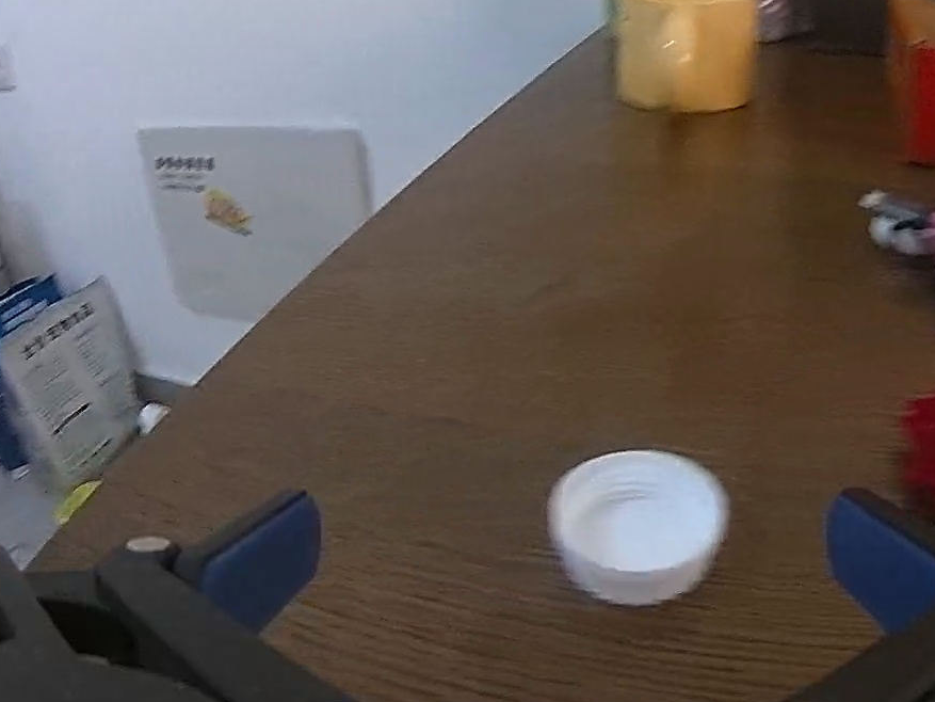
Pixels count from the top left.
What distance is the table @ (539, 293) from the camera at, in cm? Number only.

31.4

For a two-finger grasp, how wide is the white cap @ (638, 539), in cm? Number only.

4.3

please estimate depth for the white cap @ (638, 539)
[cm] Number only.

18.2

